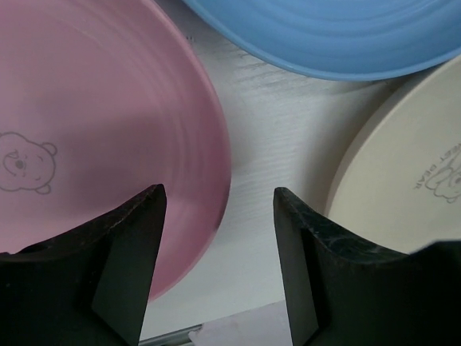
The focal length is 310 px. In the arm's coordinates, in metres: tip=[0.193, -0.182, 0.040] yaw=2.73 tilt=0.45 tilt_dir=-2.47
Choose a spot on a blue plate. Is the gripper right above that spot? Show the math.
Blue plate: pixel (328, 21)
Spot straight below the gripper: (217, 191)
Error right in the picture ≈ 0.050 m
Error up in the picture ≈ 0.074 m
Picture right, in the arm's axes = (cos(yaw), sin(yaw)) = (cos(2.73), sin(2.73)) = (-0.916, 0.400)
Picture up, in the arm's axes = (-sin(yaw), cos(yaw)) = (-0.400, -0.916)
Move = error right · picture right + error up · picture up = 0.050 · (-0.916, 0.400) + 0.074 · (-0.400, -0.916) = (-0.075, -0.048) m
Goal = tip + move = (0.193, -0.182) + (-0.075, -0.048) = (0.118, -0.230) m
Length of the move = √((-0.075)² + (-0.048)²) = 0.089 m
Lined up (within 0.02 m)? 0.089 ≥ 0.02, so no
